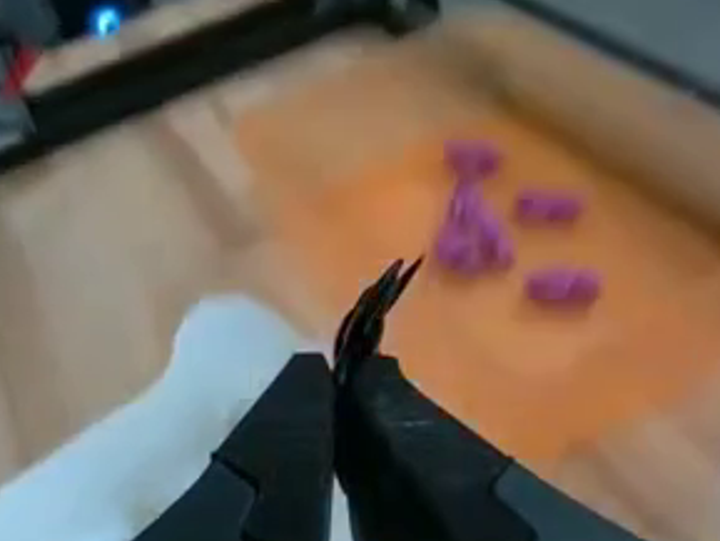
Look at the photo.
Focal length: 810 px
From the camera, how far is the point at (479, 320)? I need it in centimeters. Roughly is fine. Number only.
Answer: 40
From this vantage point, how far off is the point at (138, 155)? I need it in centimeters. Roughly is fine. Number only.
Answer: 57
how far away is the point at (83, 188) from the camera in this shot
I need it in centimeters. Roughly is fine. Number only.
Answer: 55
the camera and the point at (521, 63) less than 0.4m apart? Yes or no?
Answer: no
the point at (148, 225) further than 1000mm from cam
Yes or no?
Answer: no
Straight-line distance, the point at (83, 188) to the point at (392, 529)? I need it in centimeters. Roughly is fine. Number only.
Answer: 52
